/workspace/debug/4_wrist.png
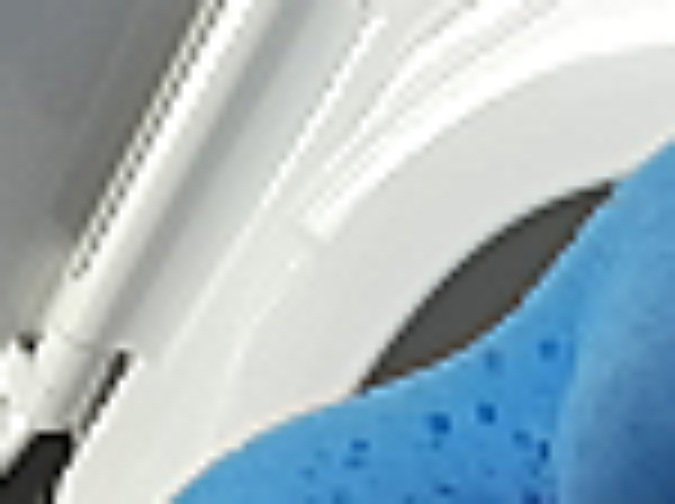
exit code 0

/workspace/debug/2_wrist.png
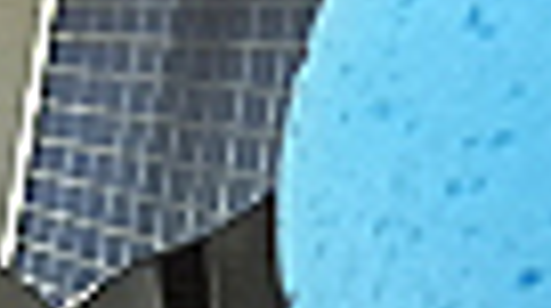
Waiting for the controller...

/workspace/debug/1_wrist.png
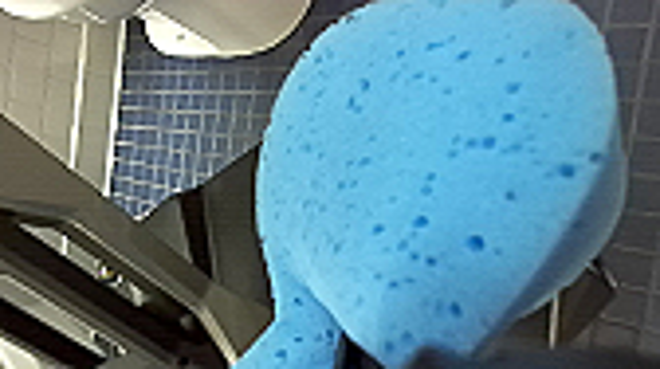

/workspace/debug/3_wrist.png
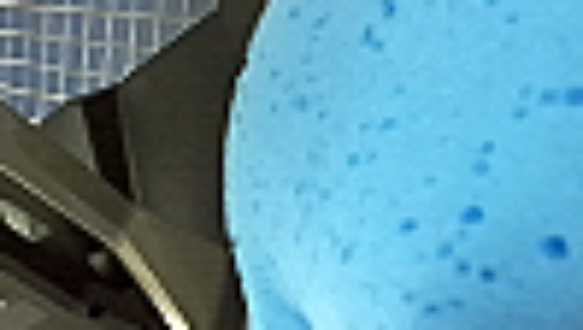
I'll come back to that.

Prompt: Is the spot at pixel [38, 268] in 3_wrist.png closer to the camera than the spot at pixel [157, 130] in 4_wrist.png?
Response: no

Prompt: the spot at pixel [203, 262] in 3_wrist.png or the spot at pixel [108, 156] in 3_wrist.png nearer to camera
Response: spot at pixel [203, 262] in 3_wrist.png

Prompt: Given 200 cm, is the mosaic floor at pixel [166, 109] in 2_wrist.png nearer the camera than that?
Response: yes

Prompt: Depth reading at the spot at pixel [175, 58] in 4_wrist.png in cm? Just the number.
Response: 20.2

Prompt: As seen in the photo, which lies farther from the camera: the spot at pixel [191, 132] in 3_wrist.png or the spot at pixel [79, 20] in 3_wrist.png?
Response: spot at pixel [79, 20] in 3_wrist.png

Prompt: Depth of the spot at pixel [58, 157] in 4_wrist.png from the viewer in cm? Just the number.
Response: 21.3

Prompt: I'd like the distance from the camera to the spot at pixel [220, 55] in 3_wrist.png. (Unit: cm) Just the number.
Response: 52.0

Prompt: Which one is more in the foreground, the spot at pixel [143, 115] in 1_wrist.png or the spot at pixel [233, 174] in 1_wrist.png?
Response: spot at pixel [233, 174] in 1_wrist.png

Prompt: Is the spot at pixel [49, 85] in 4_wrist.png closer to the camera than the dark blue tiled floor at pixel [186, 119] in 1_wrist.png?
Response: yes

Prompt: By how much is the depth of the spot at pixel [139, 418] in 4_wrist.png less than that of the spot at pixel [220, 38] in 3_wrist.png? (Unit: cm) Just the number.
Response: 27.4

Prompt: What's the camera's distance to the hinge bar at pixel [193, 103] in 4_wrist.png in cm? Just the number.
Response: 19.5

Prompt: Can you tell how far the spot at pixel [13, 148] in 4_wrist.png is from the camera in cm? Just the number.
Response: 20.7

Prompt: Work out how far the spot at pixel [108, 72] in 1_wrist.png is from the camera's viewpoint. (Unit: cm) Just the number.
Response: 96.2

